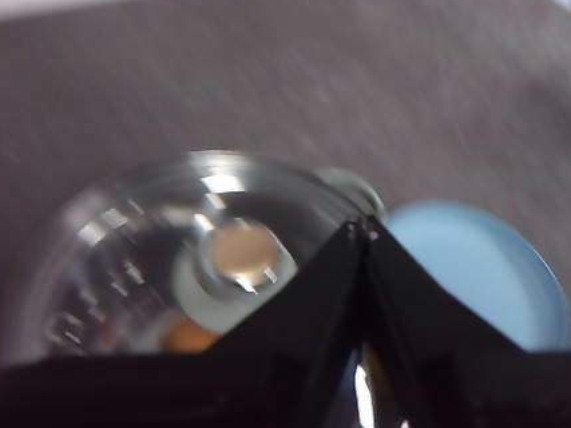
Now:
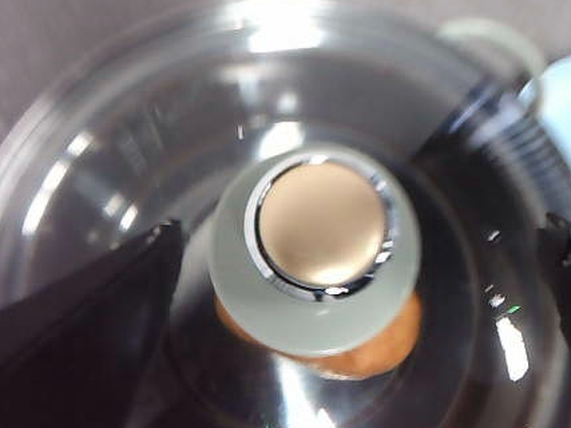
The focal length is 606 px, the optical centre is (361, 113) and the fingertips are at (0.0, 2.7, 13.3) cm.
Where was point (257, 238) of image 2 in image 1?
[209, 259]
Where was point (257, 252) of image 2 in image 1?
[209, 266]
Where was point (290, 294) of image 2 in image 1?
[223, 291]
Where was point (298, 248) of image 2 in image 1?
[230, 263]
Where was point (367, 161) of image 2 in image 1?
[269, 228]
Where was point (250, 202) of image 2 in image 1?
[205, 245]
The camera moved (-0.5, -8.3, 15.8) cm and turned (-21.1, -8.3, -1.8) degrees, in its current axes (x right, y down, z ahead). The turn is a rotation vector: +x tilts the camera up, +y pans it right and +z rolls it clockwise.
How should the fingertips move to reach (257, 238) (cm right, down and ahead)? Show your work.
Match in image 1: (209, 259)
Lens distortion: small
Corrected for the turn = (209, 259) rotated by (21.1, 8.3, 1.8) degrees = (302, 28)
Parallax in y = 28 - 238 = -210 px
Pixels from centre = 28 - 113 = -85 px
Depth = (focal length * move down - pixels from centre * move ahead) / parallax = (606 * (-8.3) - (-85) * 15.8) / (-210) = (-5029.8 - (-1343)) / (-210) = -3686.8 / (-210) = 17.6 cm
Right of the camera = (x - centre x) * depth / focal length = (257 - 361) * 17.6 / 606 = -3.0 cm
Down from the camera = (y - centre y) * depth / focal length = (238 - 113) * 17.6 / 606 = 3.6 cm
From the fingertips = (right, down, depth) - fingertips = (-3.0, 3.6, 17.6) - (0.0, 2.7, 13.3) = (-3.0, 0.9, 4.3) cm
Is that point where the fingertips would close? no
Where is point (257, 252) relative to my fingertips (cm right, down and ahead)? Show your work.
Match in image 1: (209, 266)
Lens distortion: small
Corrected for the turn = (209, 266) rotated by (21.1, 8.3, 1.8) degrees = (302, 35)
Parallax in y = 35 - 252 = -217 px
Pixels from centre = 35 - 113 = -78 px
Depth = (focal length * move down - pixels from centre * move ahead) / parallax = (606 * (-8.3) - (-78) * 15.8) / (-217) = (-5029.8 - (-1232.4)) / (-217) = -3797.4 / (-217) = 17.5 cm
Right of the camera = (x - centre x) * depth / focal length = (257 - 361) * 17.5 / 606 = -3.0 cm
Down from the camera = (y - centre y) * depth / focal length = (252 - 113) * 17.5 / 606 = 4.0 cm
From the fingertips = (right, down, depth) - fingertips = (-3.0, 4.0, 17.5) - (0.0, 2.7, 13.3) = (-3.0, 1.3, 4.2) cm
Is that point where the fingertips would close? no
